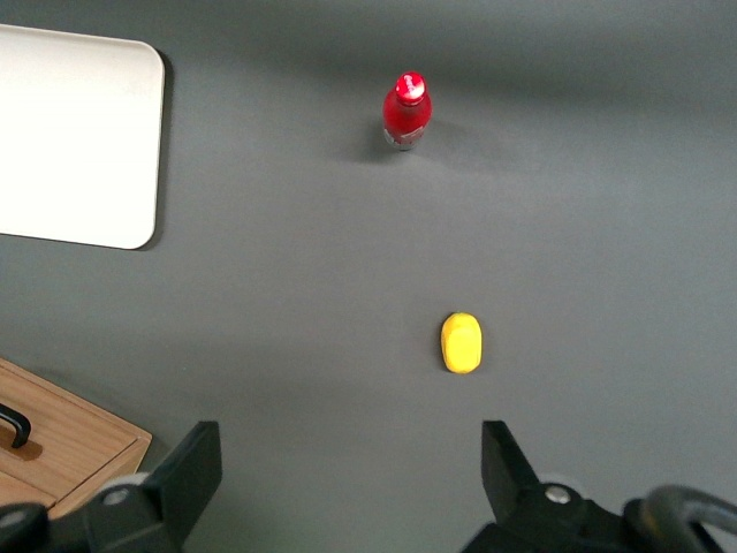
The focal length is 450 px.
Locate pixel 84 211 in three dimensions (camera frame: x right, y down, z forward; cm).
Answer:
(-38.9, -8.8, 59.2)

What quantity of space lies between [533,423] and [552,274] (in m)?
0.210

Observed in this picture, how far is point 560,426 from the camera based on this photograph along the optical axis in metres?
0.617

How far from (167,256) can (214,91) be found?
0.743 feet

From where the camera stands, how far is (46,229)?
59.6 centimetres

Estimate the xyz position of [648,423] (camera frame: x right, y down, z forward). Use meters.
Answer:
(0.384, 0.205, 0.614)

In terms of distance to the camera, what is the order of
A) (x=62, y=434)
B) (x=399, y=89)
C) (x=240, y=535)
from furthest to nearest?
(x=240, y=535)
(x=62, y=434)
(x=399, y=89)

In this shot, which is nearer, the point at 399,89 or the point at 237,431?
the point at 399,89

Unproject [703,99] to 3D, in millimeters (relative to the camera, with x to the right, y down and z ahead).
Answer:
(421, -227, 562)

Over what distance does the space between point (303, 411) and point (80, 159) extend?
454mm

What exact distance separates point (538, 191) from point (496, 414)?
0.308m

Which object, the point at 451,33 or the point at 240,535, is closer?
the point at 451,33

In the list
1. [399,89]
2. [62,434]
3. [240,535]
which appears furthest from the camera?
[240,535]

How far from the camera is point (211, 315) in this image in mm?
607

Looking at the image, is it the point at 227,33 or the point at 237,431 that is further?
the point at 237,431

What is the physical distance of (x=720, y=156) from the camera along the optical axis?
570 mm

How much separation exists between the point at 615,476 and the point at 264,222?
60.5 centimetres

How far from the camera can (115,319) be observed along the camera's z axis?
2.003 feet

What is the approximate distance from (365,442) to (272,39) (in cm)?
55.4

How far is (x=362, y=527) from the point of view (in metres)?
0.641

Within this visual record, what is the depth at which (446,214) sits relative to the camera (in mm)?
585

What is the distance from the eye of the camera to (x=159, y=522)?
0.083m

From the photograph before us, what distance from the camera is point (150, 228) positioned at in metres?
0.592
